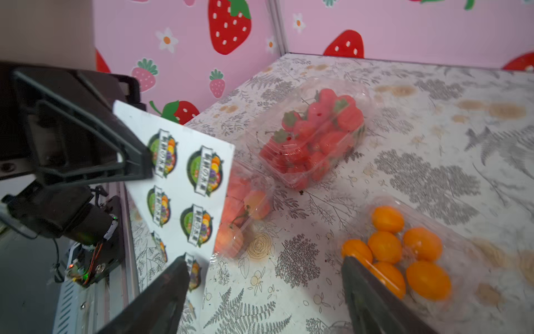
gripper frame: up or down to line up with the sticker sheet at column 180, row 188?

Up.

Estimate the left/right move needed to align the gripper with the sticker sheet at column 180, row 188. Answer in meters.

0.040 m left.

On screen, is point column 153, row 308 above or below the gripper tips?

Below.

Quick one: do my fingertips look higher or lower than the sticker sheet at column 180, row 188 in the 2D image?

Lower.

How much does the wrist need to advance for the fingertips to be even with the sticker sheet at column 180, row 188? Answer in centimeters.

1.2 cm.

